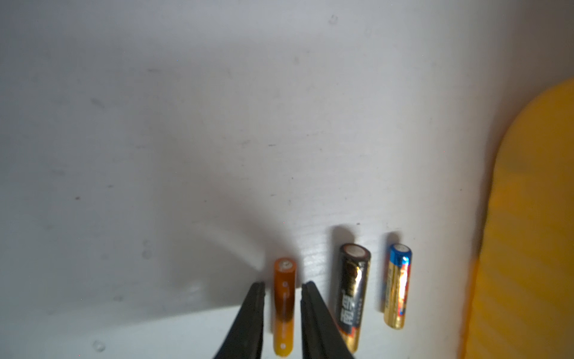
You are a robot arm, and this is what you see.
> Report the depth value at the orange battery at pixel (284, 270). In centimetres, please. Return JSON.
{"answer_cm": 8.8}
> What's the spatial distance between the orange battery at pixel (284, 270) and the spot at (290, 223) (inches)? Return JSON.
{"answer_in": 0.8}
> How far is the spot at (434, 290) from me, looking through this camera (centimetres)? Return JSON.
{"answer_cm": 11.9}
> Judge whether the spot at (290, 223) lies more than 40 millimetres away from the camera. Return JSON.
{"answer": true}
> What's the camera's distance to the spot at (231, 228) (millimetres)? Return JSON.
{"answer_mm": 87}
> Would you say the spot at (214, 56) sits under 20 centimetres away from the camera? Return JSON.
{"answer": true}
